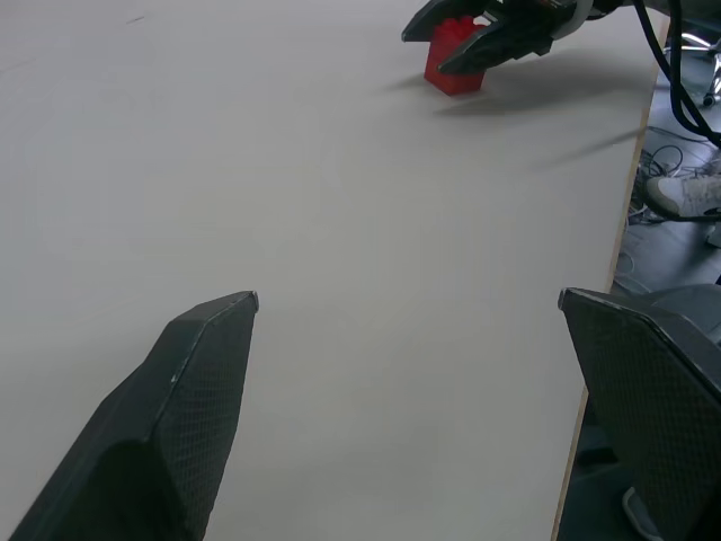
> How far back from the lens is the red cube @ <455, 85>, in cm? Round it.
31 centimetres.
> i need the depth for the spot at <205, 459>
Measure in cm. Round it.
7 centimetres.
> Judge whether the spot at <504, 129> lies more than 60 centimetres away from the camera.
No.
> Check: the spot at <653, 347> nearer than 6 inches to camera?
Yes.
